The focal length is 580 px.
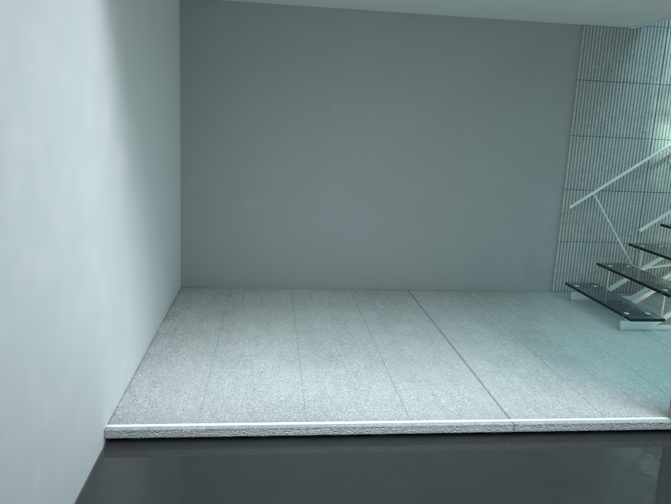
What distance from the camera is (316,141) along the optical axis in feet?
13.6

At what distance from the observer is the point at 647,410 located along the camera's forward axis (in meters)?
2.67

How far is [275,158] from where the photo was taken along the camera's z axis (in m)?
4.15

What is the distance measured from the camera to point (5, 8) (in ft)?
4.49

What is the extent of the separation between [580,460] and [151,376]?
6.36ft

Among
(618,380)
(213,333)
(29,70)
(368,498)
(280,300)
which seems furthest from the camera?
(280,300)

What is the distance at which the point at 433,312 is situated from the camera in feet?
12.9

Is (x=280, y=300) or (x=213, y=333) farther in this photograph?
(x=280, y=300)

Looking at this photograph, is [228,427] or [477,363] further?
[477,363]

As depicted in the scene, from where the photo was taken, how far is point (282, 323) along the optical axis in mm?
3580

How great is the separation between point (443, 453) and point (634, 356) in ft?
5.25

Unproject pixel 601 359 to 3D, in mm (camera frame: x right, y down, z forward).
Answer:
(1486, 714, 3240)

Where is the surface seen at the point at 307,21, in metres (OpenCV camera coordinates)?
(-0.19, -1.44, 3.99)

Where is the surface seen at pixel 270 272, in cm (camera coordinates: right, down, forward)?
(-48, 30, 430)

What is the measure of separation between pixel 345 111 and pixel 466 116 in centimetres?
90

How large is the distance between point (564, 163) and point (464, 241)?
0.96 meters

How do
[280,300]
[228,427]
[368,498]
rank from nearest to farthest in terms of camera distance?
[368,498]
[228,427]
[280,300]

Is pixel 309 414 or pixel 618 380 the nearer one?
pixel 309 414

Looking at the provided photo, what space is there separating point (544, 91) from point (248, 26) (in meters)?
2.19

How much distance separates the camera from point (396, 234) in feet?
14.3

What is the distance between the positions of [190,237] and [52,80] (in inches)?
101

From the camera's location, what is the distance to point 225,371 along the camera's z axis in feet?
9.42

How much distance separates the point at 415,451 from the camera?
236 cm
